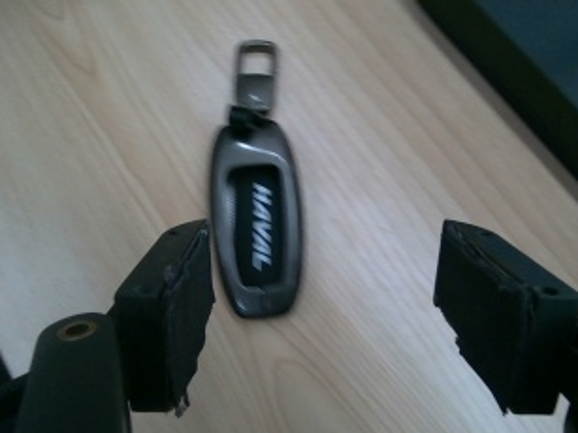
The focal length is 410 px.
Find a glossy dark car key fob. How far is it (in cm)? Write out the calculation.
Location: (255, 183)
Edge pixels: (211, 179), (296, 179)
Size in pixels = 296 − 211 = 85 px
True size ≈ 3.9 cm
Distance = focal length × true size ÷ size in pixels = 410 × 3.9 ÷ 85 = 18.8 cm
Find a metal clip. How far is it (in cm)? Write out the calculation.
Location: (253, 83)
Edge pixels: (238, 74), (274, 78)
Size in pixels = √((274 − 238)² + (78 − 74)²) = 36 px
True size ≈ 1.8 cm
Distance = focal length × true size ÷ size in pixels = 410 × 1.8 ÷ 36 = 20.5 cm
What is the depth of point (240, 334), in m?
0.182
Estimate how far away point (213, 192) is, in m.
0.187
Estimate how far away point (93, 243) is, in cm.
19.1
